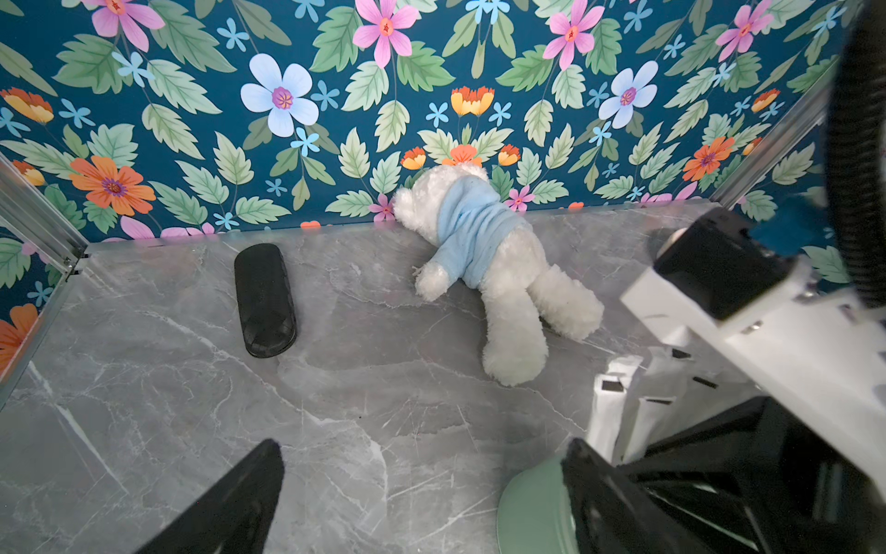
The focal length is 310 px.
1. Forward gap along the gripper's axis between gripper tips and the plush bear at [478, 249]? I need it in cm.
29.1 cm
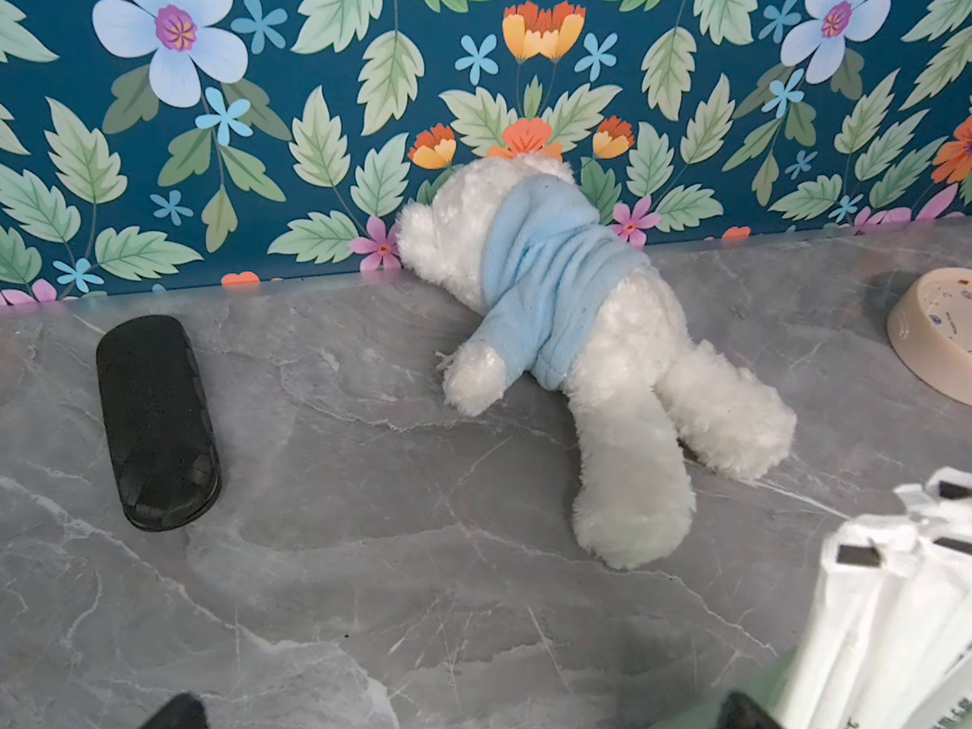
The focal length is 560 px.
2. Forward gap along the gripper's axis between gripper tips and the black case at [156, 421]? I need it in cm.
25.5 cm
